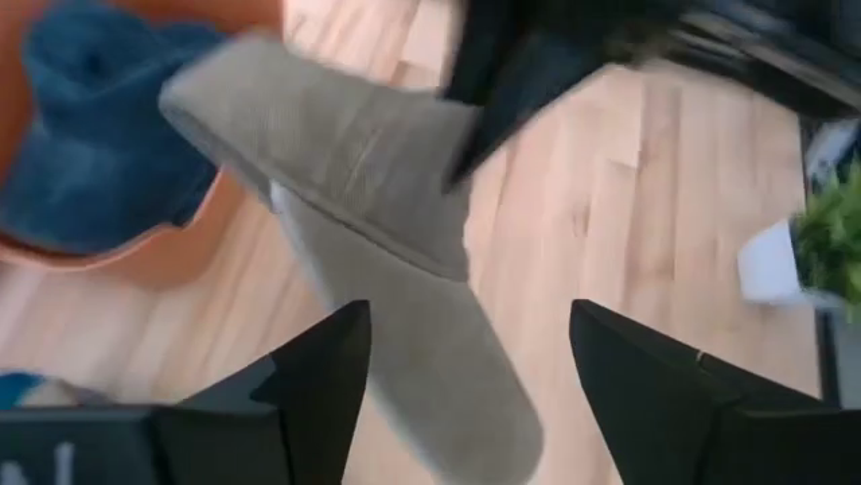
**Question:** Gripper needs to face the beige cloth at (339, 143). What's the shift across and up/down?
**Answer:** 35 millimetres left, 42 millimetres up

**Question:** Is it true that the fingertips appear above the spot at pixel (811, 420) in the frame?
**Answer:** yes

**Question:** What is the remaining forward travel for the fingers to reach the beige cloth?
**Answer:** 21 millimetres

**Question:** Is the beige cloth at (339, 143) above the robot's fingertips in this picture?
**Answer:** yes

